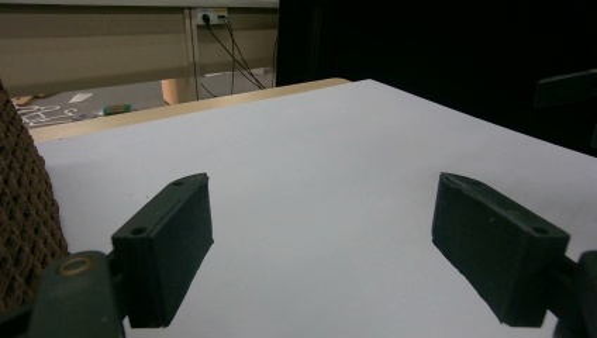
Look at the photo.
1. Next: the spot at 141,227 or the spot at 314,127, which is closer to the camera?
Between the spot at 141,227 and the spot at 314,127, the lens is nearest to the spot at 141,227.
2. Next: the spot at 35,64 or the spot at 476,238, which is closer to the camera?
Between the spot at 35,64 and the spot at 476,238, the lens is nearest to the spot at 476,238.
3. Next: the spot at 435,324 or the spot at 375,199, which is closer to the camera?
Between the spot at 435,324 and the spot at 375,199, the lens is nearest to the spot at 435,324.
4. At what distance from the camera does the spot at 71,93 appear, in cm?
The spot at 71,93 appears at a camera distance of 213.9 cm.
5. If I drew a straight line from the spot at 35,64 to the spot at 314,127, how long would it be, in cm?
The segment joining the spot at 35,64 and the spot at 314,127 has a length of 145.7 cm.
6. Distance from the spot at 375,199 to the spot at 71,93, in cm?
Straight-line distance, the spot at 71,93 to the spot at 375,199: 254.1 cm.
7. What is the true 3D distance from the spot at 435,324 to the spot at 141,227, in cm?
The distance from the spot at 435,324 to the spot at 141,227 is 21.8 cm.
